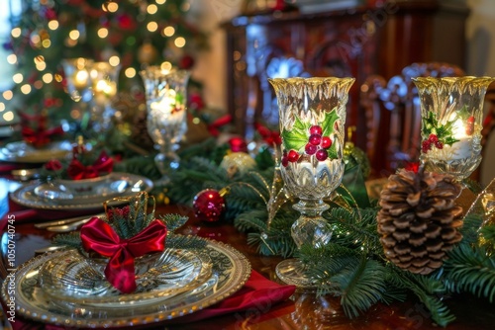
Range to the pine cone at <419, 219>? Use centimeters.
Around 101.1 centimeters.

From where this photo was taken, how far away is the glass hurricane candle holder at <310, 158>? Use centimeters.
113.5 centimeters, roughly.

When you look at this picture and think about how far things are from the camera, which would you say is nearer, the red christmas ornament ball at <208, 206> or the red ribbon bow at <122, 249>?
That would be the red ribbon bow.

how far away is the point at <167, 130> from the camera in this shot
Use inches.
Depth: 67.1 inches.

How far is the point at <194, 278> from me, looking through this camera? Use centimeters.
104.9 centimeters.

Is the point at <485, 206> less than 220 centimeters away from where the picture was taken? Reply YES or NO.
YES

